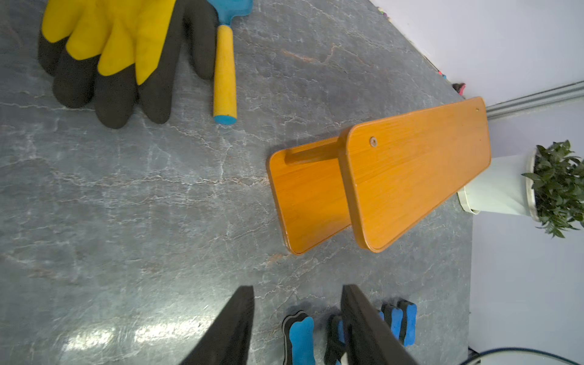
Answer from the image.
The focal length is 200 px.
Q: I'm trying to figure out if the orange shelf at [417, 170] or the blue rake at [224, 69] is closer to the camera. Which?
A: orange shelf
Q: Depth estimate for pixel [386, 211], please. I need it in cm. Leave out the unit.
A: 16.7
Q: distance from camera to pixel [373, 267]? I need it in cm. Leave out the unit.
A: 37.1
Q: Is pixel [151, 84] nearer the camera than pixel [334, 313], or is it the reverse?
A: pixel [151, 84]
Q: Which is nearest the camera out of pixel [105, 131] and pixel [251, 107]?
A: pixel [105, 131]
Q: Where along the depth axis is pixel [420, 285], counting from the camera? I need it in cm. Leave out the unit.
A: 45.1
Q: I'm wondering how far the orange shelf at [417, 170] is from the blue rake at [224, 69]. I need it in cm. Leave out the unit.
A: 22.1
